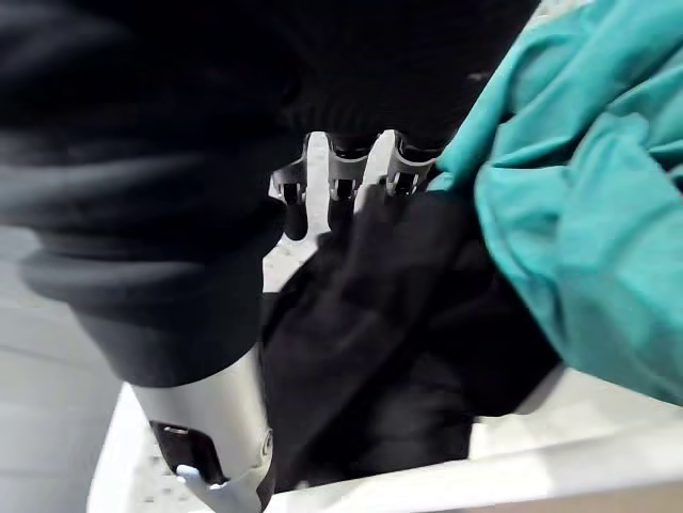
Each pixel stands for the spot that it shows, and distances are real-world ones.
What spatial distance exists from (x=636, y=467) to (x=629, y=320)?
0.074m

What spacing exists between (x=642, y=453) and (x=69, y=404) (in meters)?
0.364

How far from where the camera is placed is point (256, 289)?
61mm

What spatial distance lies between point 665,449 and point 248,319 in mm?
172

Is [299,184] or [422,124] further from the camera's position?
[299,184]

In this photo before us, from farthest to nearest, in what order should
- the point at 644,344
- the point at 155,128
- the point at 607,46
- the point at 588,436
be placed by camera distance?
the point at 588,436, the point at 607,46, the point at 644,344, the point at 155,128

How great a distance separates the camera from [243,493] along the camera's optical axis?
7.7cm

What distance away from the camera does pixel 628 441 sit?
0.436 ft

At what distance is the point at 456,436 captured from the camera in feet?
0.576

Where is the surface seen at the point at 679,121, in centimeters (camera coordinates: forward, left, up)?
(10.4, -11.5, 4.8)

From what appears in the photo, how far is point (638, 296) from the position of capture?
0.097 m

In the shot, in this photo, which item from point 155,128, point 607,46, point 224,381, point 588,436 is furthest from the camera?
point 588,436

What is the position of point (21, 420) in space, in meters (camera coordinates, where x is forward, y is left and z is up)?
(0.230, 0.225, -0.110)

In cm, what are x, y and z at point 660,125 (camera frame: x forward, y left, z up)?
(10.9, -11.3, 4.9)

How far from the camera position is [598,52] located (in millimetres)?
127

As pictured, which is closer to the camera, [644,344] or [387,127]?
[387,127]

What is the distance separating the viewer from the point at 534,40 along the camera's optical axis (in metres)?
0.151

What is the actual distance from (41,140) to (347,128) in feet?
0.162

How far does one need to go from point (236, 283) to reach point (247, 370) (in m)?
0.021

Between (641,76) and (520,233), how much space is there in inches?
2.81

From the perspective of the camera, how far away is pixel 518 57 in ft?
0.507

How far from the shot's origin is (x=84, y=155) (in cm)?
3.9
